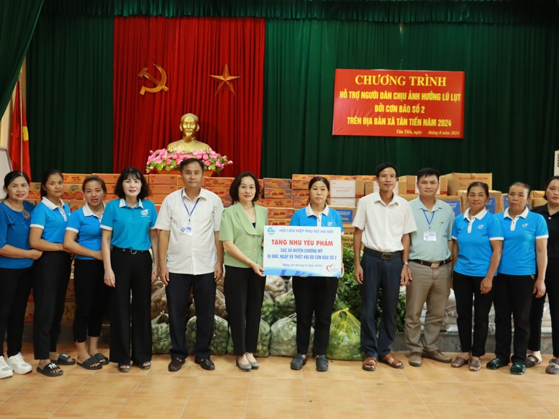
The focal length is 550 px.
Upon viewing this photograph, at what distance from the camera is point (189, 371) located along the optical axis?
11.8 feet

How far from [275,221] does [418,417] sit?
4.47 metres

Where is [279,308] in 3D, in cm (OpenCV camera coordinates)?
(0, 76, 425)

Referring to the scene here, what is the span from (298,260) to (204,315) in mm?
734

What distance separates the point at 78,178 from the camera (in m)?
7.09

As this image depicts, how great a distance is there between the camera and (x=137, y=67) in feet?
29.3

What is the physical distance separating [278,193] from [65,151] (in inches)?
152

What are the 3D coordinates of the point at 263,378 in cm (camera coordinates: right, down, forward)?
(-10, 108, 350)

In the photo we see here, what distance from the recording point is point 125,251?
3.45 m

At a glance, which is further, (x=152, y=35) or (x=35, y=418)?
(x=152, y=35)

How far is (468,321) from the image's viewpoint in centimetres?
382

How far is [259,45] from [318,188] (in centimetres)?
598

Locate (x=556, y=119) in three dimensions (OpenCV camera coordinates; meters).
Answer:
(4.56, -1.48, 9.13)

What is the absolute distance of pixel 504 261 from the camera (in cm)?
369

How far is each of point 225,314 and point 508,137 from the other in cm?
684

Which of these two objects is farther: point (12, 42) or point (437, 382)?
point (12, 42)

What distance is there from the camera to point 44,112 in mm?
8965

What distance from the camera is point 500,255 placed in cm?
364

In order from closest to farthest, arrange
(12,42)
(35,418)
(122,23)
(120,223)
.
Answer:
(35,418) → (120,223) → (12,42) → (122,23)

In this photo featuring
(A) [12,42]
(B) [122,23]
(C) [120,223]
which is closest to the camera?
(C) [120,223]

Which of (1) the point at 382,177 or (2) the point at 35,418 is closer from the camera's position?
(2) the point at 35,418

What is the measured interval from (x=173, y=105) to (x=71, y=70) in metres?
1.78

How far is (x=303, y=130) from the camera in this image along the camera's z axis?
9.19 meters
